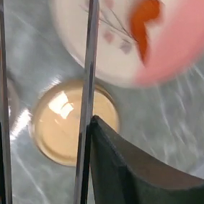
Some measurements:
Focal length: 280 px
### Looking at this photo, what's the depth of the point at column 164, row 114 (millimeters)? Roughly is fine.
403 mm

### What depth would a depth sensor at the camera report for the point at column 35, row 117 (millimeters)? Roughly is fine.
340 mm

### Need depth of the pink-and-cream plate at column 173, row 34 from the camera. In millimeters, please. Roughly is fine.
359 mm

